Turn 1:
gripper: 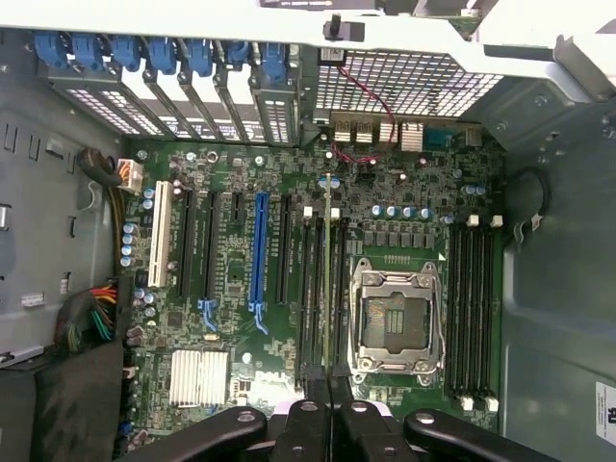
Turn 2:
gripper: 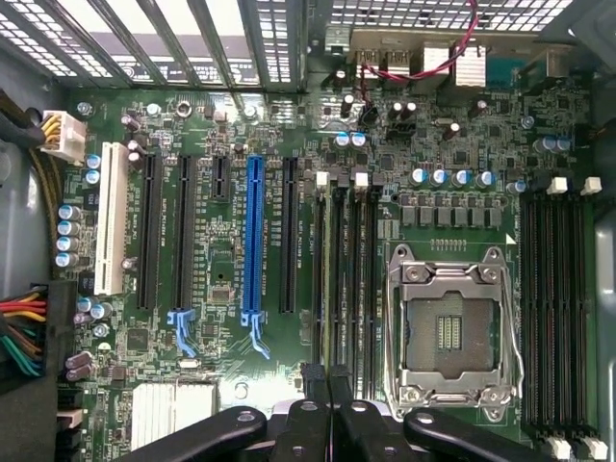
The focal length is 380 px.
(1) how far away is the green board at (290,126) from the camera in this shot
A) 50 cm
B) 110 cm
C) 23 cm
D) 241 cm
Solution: C
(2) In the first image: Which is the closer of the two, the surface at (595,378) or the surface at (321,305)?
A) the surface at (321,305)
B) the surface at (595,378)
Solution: B
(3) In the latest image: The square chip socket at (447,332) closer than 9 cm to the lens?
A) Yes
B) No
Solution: B
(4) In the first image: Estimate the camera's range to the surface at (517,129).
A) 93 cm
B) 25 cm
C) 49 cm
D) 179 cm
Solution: B
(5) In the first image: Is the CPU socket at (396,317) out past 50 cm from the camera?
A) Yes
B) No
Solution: B
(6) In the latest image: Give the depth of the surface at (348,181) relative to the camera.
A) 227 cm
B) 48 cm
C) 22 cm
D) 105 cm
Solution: C
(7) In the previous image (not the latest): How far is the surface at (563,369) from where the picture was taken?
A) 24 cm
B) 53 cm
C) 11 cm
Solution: A
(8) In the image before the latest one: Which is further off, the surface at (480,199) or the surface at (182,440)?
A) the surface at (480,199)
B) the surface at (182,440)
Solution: A
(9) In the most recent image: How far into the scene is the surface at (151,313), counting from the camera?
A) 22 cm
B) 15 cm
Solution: A
